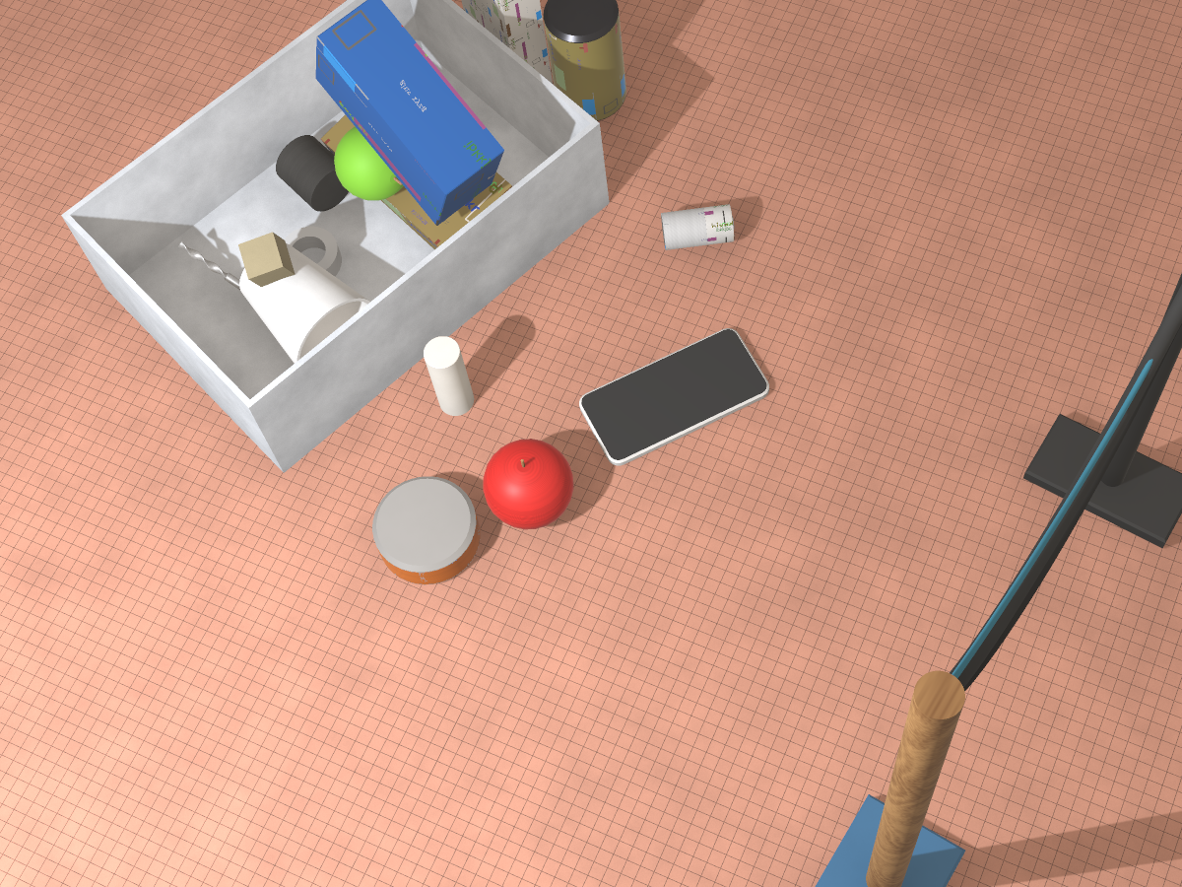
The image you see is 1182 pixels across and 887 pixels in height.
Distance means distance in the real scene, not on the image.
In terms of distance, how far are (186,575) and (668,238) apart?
502mm

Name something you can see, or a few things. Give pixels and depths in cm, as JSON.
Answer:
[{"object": "cube", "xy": [266, 259], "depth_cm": 149.3}, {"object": "can", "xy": [426, 530], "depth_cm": 145.5}]

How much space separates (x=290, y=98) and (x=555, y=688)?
59.4 cm

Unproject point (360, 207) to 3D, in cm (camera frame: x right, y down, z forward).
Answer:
(-21.0, -21.5, 163.9)

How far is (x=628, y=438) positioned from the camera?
1508 millimetres

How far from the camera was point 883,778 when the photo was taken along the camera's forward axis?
1.372m

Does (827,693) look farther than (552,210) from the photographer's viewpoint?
No

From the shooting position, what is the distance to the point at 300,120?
65.16 inches

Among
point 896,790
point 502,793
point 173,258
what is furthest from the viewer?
point 173,258

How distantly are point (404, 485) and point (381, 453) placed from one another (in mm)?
65

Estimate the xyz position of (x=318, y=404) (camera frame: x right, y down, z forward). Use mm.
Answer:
(-226, -32, 1494)

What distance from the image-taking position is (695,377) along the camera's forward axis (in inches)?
60.18

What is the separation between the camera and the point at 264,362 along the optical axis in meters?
1.575

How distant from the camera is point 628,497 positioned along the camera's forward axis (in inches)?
58.79

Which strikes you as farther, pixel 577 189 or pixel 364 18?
pixel 577 189

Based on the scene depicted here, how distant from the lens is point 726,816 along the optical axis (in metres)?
1.369

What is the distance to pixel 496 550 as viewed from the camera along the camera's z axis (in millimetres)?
1481

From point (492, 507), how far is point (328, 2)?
0.593 metres
